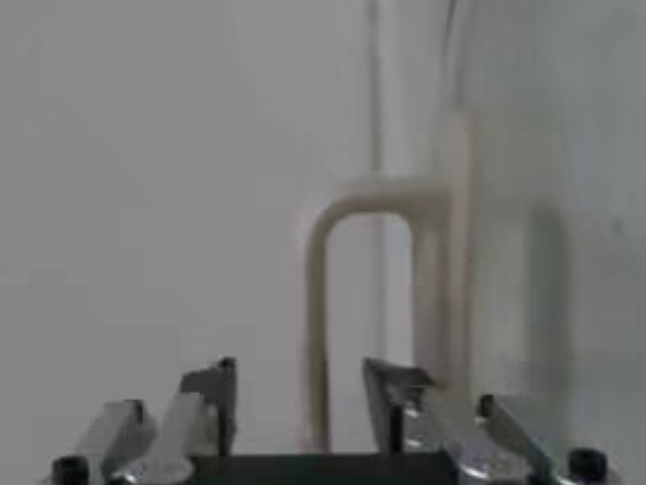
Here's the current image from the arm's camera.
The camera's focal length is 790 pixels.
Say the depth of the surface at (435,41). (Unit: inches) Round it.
Approximately 15 in.
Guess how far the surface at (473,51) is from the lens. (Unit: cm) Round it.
Estimated at 33 cm.
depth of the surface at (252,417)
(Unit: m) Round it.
I'd say 0.62 m.
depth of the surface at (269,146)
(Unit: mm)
About 590 mm from the camera.
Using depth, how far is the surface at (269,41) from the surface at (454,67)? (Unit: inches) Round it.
Looks like 10 in.
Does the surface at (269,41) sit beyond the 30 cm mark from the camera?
Yep.
